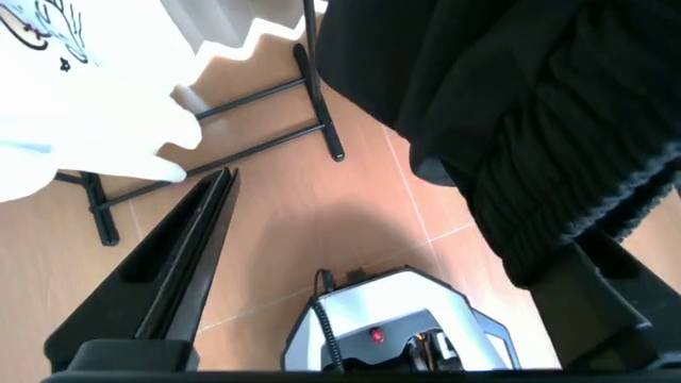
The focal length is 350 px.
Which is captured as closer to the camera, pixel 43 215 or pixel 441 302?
pixel 441 302

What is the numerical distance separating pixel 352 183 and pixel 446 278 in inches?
17.01

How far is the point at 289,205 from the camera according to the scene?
112.6 cm

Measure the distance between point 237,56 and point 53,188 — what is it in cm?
73.0

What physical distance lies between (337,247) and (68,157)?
0.794 meters

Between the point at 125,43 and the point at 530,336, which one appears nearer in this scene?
the point at 125,43

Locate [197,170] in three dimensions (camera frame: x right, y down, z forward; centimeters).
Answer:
(-44.5, -6.9, 109.9)

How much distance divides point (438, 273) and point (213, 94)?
3.077 feet

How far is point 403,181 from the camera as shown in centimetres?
115.7

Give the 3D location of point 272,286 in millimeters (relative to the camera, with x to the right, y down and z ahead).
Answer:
(-207, 299, 1106)

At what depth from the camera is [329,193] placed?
1.138 meters

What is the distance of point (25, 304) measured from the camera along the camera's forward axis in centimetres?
106.3

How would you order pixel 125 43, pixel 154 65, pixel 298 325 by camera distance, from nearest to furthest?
pixel 125 43
pixel 154 65
pixel 298 325

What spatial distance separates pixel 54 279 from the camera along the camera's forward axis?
3.534ft

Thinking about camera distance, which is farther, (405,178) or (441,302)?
(405,178)

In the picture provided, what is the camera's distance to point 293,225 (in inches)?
44.18

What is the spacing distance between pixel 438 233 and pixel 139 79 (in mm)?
927

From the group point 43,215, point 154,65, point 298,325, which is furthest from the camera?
point 43,215

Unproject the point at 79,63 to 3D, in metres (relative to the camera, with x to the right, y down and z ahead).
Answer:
(-0.332, -0.166, 0.443)

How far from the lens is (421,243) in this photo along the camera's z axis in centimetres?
113.9

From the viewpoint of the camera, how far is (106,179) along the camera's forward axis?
3.700ft

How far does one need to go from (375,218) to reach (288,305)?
39.0cm

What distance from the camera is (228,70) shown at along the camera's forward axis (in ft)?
3.779
